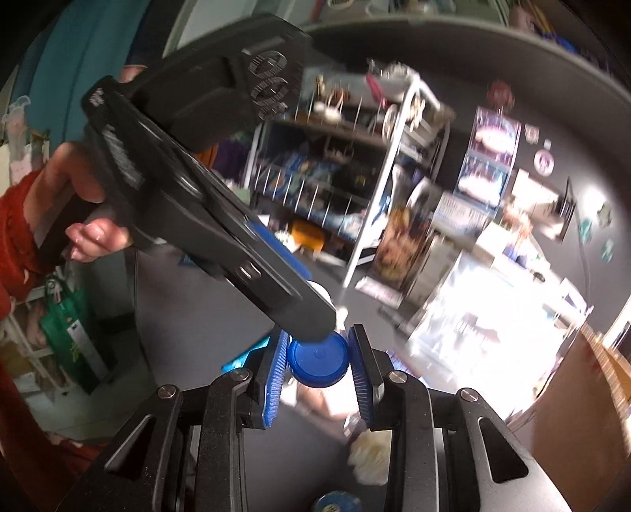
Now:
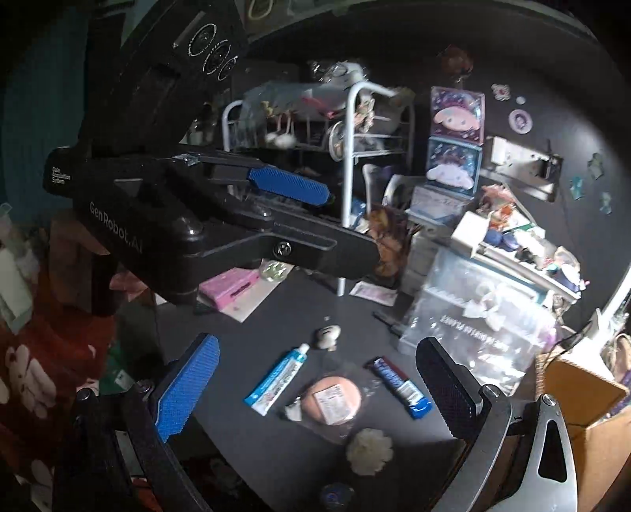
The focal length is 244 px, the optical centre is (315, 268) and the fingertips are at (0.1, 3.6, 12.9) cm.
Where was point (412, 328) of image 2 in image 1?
[422, 330]
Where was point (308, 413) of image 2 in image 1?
[305, 397]
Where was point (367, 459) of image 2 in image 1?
[379, 463]
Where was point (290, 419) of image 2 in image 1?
[282, 400]
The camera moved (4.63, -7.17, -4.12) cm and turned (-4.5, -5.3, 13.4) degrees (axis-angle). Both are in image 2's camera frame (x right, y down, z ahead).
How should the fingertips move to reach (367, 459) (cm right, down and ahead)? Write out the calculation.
In image 1: (379, 463)
Lens distortion: too large to triangulate
Estimated depth ≈ 19.2 cm
Right of the camera ≈ 5.5 cm
Down from the camera ≈ 20.0 cm
From the fingertips = (right, down, depth) − fingertips = (5.5, 20.0, 19.2) − (0.1, 3.6, 12.9) = (5.4, 16.4, 6.3) cm
Between the fingers? no
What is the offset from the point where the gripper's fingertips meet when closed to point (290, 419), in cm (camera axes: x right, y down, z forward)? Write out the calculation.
In image 1: (282, 400)
Lens distortion: too large to triangulate
Estimated depth ≈ 25.0 cm
Right of the camera ≈ -3.0 cm
Down from the camera ≈ 18.0 cm
From the fingertips = (right, down, depth) − fingertips = (-3.0, 18.0, 25.0) − (0.1, 3.6, 12.9) = (-3.1, 14.4, 12.1) cm
Between the fingers? no
